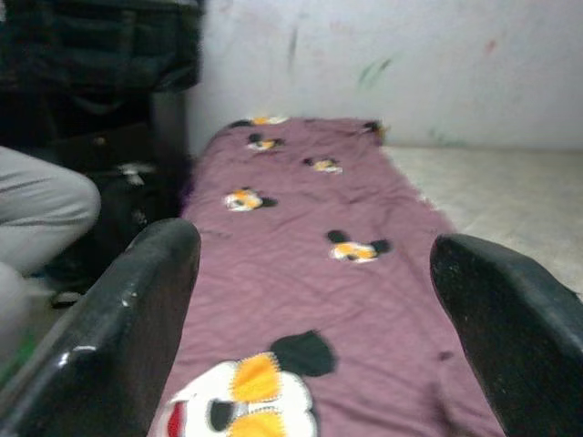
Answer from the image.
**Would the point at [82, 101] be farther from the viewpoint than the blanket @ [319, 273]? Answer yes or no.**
yes

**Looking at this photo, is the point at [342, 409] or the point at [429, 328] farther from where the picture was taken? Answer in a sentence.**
Of the point at [342, 409] and the point at [429, 328], the more remote from the camera is the point at [429, 328].

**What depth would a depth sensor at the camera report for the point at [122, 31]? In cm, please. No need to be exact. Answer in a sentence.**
The point at [122, 31] has a depth from the camera of 89 centimetres.

